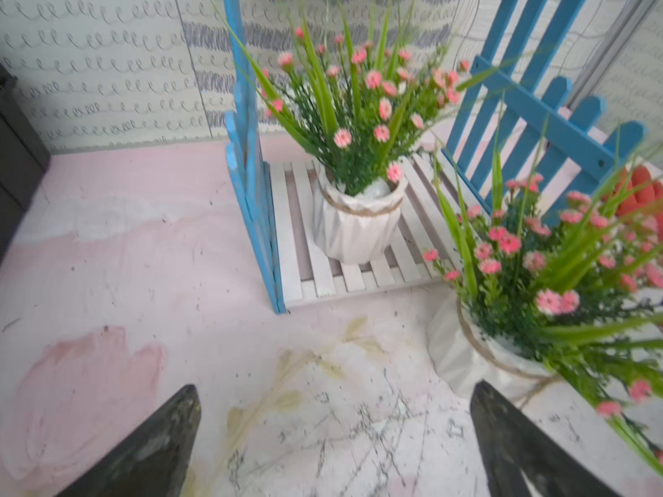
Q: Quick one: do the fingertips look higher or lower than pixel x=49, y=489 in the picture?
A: Higher
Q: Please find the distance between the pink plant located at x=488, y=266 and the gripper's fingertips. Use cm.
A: Approximately 10.0 cm
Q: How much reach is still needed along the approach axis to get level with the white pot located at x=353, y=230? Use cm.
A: Approximately 17.3 cm
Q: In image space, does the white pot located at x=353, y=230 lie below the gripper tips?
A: No
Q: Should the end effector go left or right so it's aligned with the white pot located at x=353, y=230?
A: Right
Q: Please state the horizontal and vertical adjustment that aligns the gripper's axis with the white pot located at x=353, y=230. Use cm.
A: Right: 1.6 cm, then down: 2.0 cm
